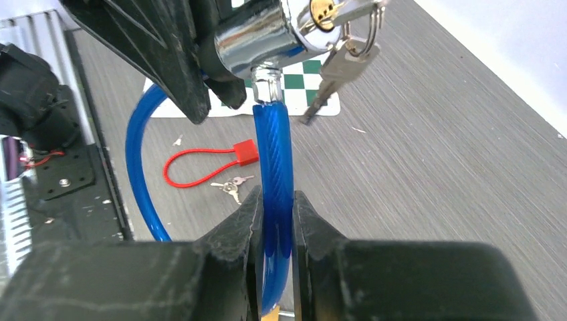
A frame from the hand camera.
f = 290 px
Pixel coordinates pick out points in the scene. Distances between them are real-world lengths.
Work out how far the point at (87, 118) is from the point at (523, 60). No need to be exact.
78 cm

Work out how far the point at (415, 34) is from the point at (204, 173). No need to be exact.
52 cm

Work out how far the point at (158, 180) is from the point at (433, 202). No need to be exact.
41 cm

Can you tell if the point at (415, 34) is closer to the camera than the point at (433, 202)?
nope

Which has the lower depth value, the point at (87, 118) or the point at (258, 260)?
the point at (258, 260)

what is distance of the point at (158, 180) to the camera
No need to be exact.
42 cm

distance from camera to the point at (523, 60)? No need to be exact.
54 cm

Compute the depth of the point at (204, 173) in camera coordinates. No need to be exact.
43 cm

